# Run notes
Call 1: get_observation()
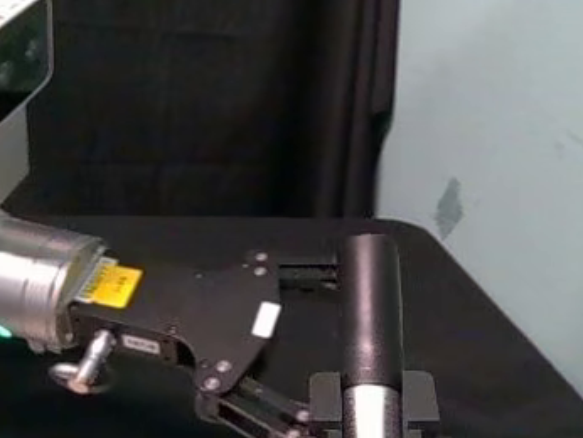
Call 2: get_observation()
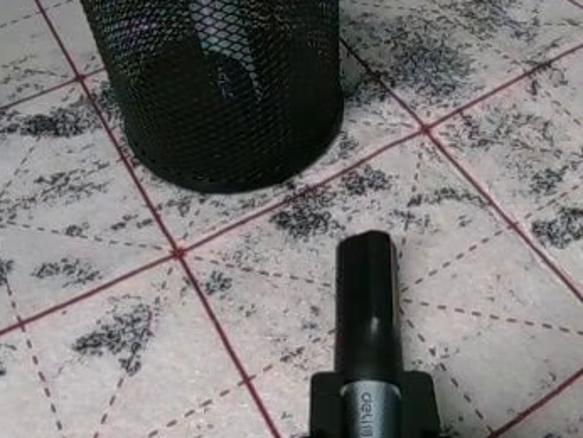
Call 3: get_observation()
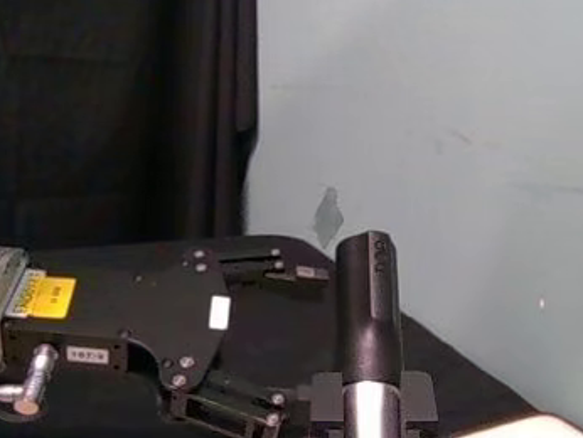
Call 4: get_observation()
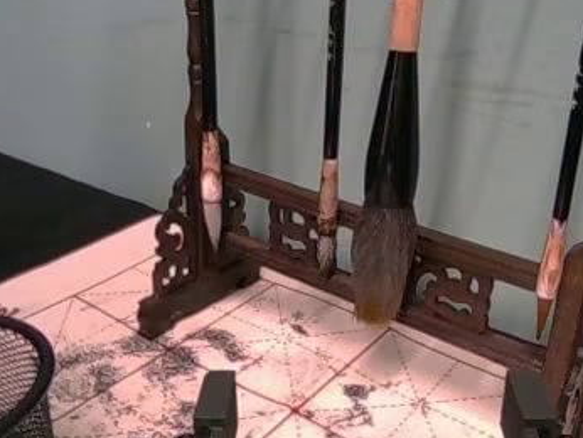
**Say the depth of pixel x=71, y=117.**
675 millimetres

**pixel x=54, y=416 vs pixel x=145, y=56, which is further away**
Pixel x=145, y=56

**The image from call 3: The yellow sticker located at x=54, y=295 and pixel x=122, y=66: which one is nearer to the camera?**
The yellow sticker located at x=54, y=295

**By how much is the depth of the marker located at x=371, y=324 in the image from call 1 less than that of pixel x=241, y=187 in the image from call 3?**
895 millimetres

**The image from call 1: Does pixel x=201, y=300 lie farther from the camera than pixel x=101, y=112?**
Nope

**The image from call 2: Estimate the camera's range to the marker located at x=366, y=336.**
165 millimetres

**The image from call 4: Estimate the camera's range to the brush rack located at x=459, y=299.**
335 millimetres

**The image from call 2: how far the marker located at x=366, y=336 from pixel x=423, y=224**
69 millimetres

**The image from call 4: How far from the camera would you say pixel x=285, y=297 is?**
480 millimetres

